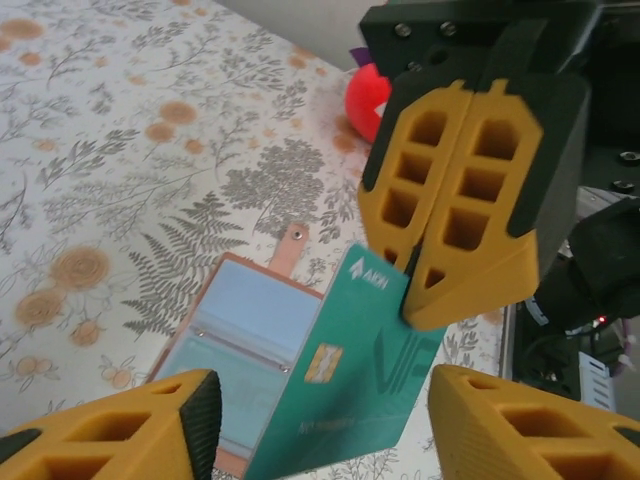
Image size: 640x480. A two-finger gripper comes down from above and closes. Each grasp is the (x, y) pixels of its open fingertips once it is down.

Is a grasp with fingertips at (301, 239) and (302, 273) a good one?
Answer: No

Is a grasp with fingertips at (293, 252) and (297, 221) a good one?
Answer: Yes

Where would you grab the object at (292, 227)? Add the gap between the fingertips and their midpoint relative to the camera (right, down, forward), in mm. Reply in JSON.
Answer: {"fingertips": [[268, 240], [319, 233]], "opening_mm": 55, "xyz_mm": [-21, -3, 392]}

